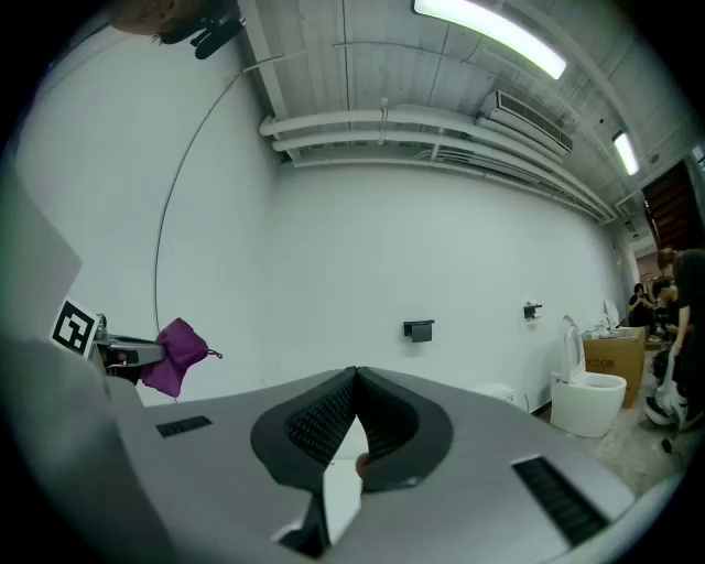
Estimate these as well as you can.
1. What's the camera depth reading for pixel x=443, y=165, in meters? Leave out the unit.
1.31
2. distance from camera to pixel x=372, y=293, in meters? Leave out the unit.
1.13
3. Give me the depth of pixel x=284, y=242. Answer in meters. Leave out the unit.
1.23
